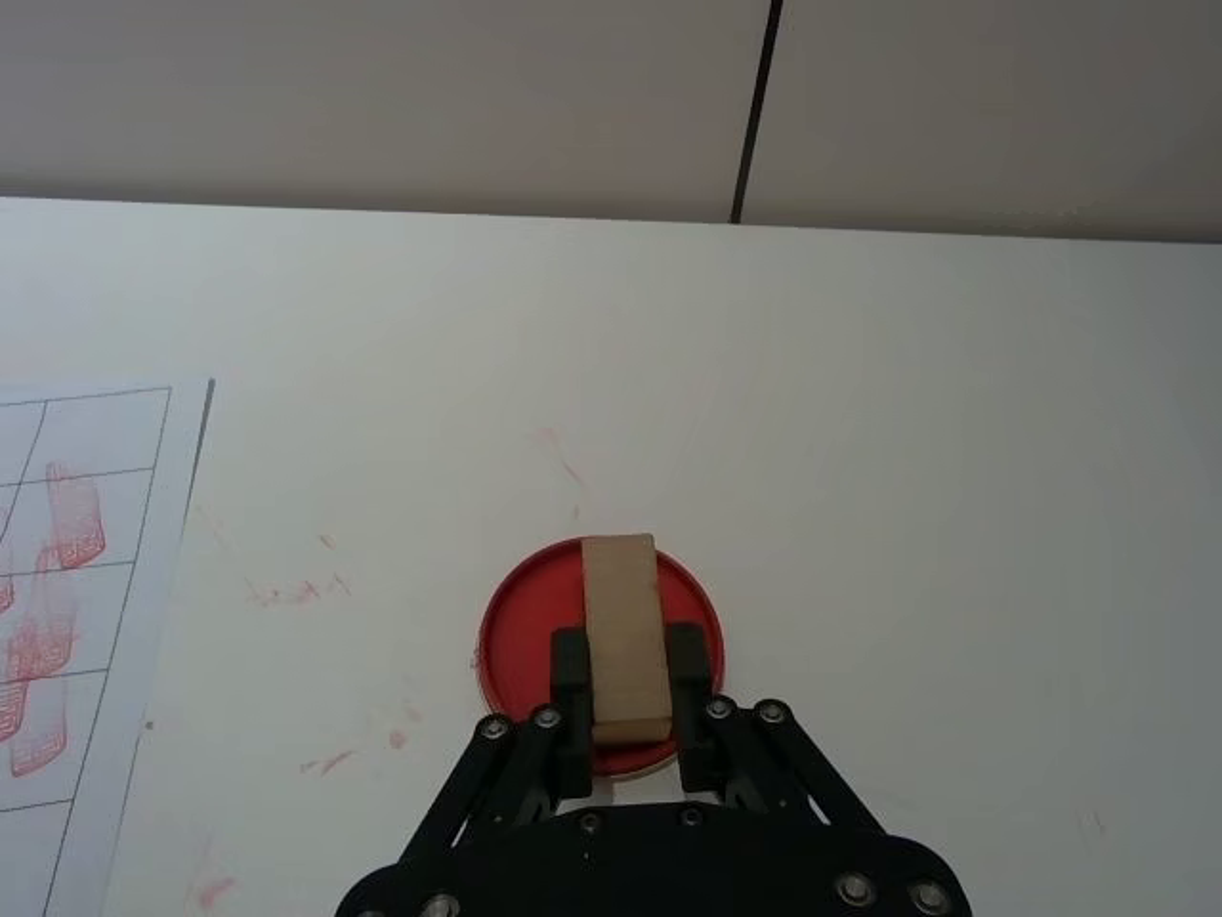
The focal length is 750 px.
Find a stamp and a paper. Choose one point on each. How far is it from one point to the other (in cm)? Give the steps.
Stamp: at (629, 660), depth ≈ 17.3 cm
Paper: at (100, 593), depth ≈ 21.6 cm
Offset in the image plane ≈ 15.2 cm
Depth offset = 21.6 - 17.3 = 4.3 cm
Total distance = √(offset in the image plane² + depth offset²) = √(15.2² + 4.3²) = 15.8 cm
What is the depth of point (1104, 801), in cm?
19.7
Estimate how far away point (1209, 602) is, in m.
0.234
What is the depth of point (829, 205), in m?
0.341
